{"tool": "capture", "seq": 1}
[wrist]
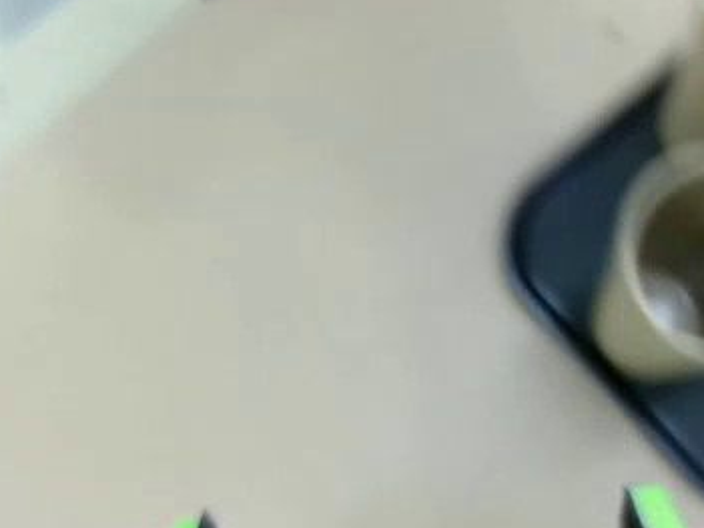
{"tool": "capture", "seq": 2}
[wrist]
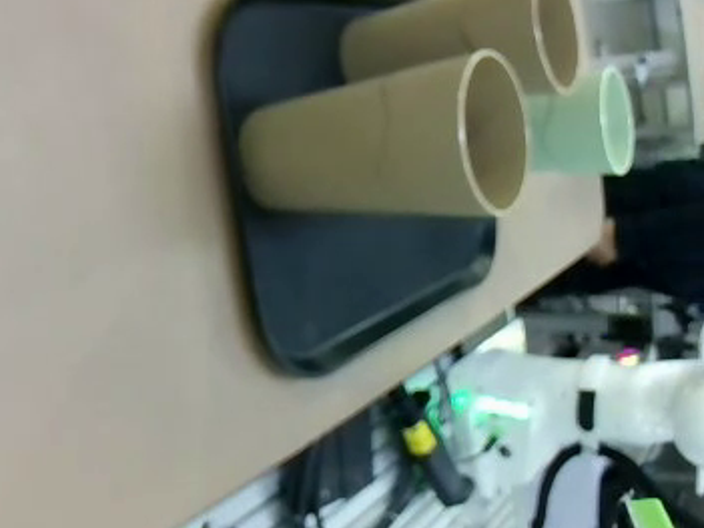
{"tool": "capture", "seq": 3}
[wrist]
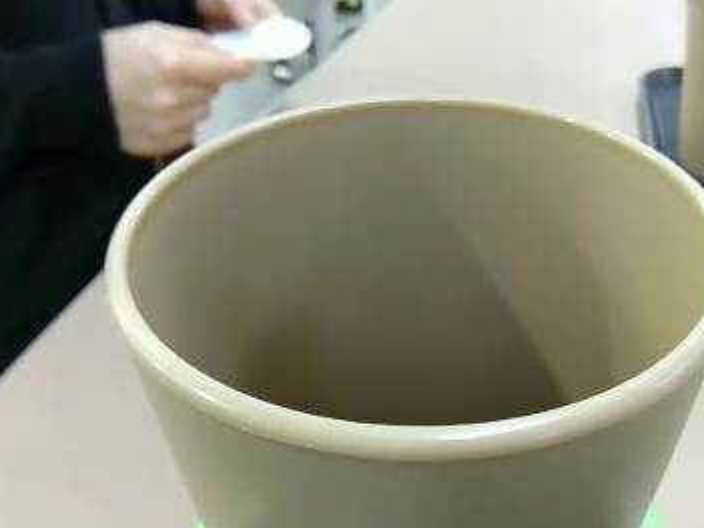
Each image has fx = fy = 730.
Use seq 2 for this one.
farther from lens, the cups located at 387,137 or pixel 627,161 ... pixel 627,161
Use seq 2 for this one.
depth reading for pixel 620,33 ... 4298 mm
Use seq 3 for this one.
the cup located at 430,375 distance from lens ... 137 mm
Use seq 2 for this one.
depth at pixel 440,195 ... 369 mm
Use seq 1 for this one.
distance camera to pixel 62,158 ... 521 mm
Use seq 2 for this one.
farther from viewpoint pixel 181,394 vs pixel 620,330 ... pixel 620,330
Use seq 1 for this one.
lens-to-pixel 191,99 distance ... 513 mm
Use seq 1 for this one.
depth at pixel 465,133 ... 469 mm
